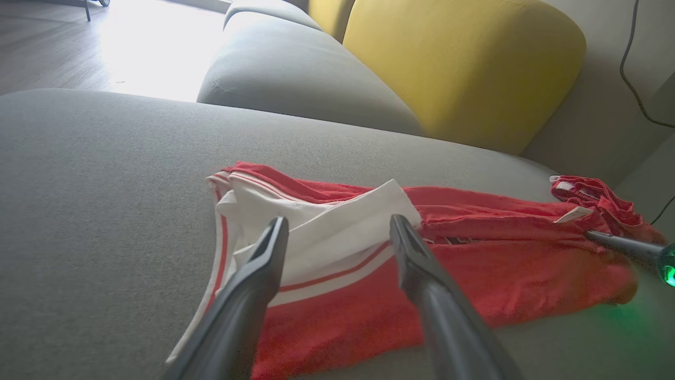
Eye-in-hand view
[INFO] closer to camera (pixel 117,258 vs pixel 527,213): Pixel 117,258.
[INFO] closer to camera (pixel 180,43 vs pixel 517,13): Pixel 517,13.
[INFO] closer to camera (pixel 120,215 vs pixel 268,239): Pixel 268,239.
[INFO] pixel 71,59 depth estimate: 1154 millimeters.
